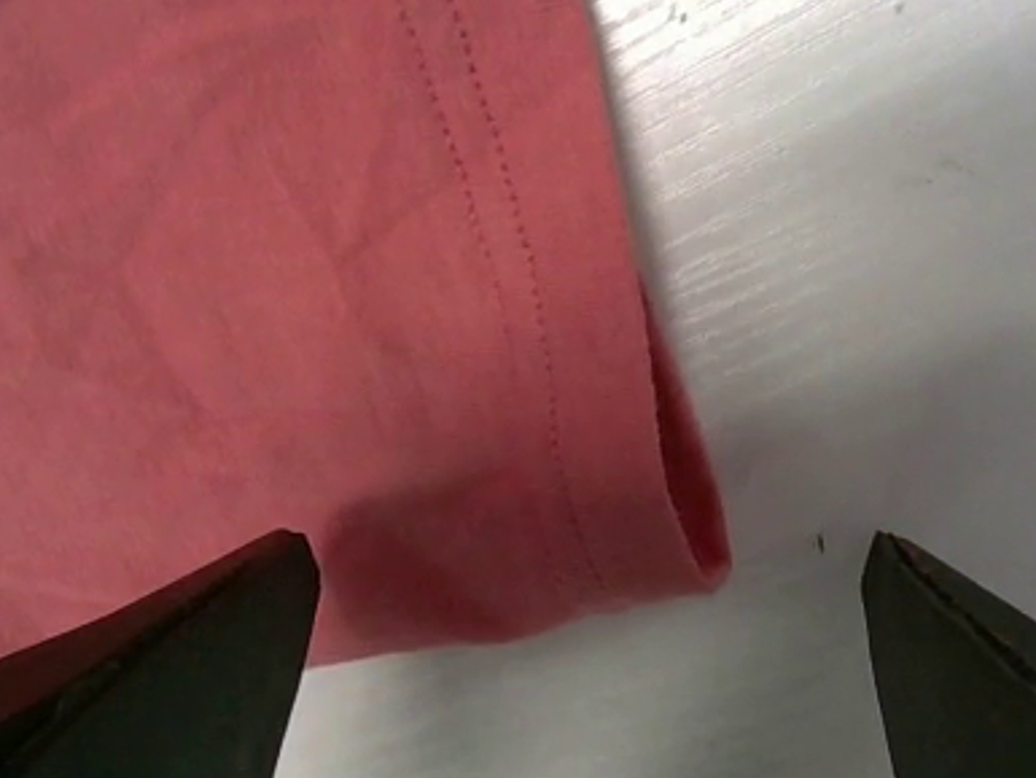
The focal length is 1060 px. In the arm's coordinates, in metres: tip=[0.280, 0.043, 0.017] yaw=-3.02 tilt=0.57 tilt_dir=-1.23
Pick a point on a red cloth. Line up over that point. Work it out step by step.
Red cloth: at (197, 230)
Spot straight below the gripper: (593, 553)
Offset right in the picture ~ -0.056 m
Offset up in the picture ~ 0.045 m
Picture right, in the arm's axes = (cos(yaw), sin(yaw)) = (cos(-3.02), sin(-3.02)) = (-0.993, -0.121)
Picture up, in the arm's axes = (-sin(yaw), cos(yaw)) = (0.121, -0.993)
Move = offset right * picture right + offset up * picture up = -0.056 * (-0.993, -0.121) + 0.045 * (0.121, -0.993) = (0.061, -0.038) m
New position = tip + move = (0.280, 0.043) + (0.061, -0.038) = (0.341, 0.005) m
Length of the move = sqrt(0.061**2 + (-0.038)**2) = 0.072 m
Lined up before the move (within 0.02 m)? 0.072 >= 0.02, so no
